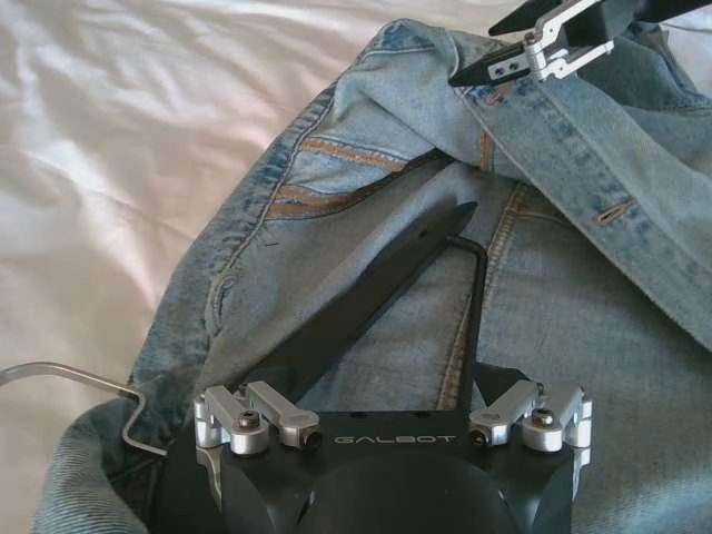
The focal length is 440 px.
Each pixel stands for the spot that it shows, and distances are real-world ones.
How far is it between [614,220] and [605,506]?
0.168 metres

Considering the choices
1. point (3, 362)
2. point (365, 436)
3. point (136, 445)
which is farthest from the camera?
point (3, 362)

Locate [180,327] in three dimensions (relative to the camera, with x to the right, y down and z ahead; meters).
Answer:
(-0.101, 0.031, 0.248)

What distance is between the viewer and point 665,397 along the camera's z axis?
236mm

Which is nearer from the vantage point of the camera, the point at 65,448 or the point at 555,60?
the point at 65,448

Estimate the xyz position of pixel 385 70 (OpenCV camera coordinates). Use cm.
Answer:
(2.0, -15.0, 32.5)

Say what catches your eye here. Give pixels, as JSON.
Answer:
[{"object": "clothes hanger", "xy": [76, 375]}]

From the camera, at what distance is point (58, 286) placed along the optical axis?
30.4 centimetres

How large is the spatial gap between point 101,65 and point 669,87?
56.0 cm

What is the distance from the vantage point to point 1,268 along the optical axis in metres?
0.308

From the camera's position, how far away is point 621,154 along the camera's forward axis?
0.282 meters

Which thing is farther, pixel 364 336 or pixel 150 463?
pixel 364 336

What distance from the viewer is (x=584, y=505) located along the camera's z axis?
199 mm

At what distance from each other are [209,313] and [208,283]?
21 mm

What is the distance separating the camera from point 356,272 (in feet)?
0.878

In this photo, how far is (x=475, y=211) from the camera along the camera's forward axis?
0.337 meters

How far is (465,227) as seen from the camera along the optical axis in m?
0.328

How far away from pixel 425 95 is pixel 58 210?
11.84 inches
